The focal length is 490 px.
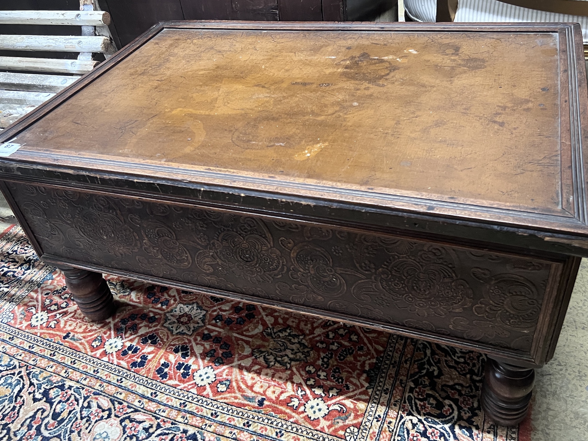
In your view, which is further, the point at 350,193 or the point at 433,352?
the point at 433,352

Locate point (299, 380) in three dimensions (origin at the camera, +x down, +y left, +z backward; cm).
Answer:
(46, -1, -141)

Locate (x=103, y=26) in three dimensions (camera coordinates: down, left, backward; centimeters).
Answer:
(-85, 83, -214)

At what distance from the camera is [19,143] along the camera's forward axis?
1268 mm

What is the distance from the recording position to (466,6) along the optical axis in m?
2.01

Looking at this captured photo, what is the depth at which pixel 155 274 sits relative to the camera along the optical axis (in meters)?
1.37

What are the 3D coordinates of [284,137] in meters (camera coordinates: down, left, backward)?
(-0.20, 0.02, -1.18)

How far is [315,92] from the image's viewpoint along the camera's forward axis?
4.42 ft

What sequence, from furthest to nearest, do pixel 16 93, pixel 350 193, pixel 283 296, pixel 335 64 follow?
1. pixel 16 93
2. pixel 335 64
3. pixel 283 296
4. pixel 350 193

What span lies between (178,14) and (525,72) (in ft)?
5.37

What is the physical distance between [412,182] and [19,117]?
165 cm

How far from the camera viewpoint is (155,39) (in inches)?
71.4

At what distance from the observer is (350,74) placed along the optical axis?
142 centimetres

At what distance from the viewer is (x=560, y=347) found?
56.3 inches

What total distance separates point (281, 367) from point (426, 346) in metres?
0.43

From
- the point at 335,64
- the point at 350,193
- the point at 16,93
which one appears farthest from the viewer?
the point at 16,93

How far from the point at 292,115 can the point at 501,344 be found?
0.73m

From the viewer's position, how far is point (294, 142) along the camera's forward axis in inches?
45.7

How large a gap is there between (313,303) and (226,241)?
0.87 feet

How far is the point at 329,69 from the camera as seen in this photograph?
4.75 ft

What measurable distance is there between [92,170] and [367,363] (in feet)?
2.99

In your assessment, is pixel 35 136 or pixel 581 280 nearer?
pixel 35 136

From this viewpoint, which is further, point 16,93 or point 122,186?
point 16,93
